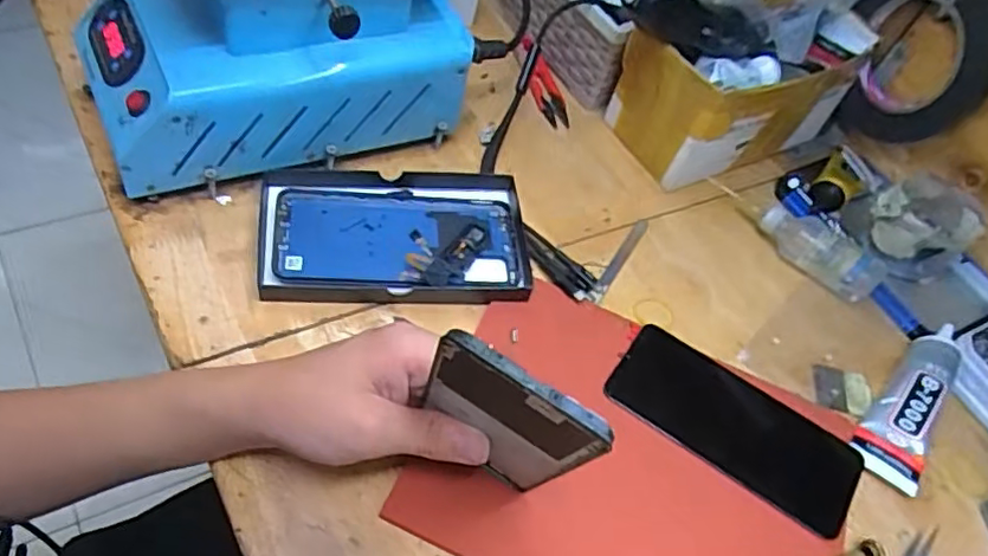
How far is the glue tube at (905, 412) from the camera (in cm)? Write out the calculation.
Endpoints: (949, 324), (895, 489)
Real size ≈ 11.5 cm
Size in pixels = sqrt((949 - 895)^2 + (489 - 324)^2) = 174 px
Focal length ≈ 690 px
Depth = focal length * real size / size in pixels = 690 * 11.5 / 174 = 45.6 cm
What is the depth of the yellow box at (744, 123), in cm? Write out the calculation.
Endpoints: (610, 98), (821, 129)
Real size ≈ 17.1 cm
Size in pixels = sqrt((821 - 610)^2 + (129 - 98)^2) = 213 px
Depth = focal length * real size / size in pixels = 690 * 17.1 / 213 = 55.4 cm
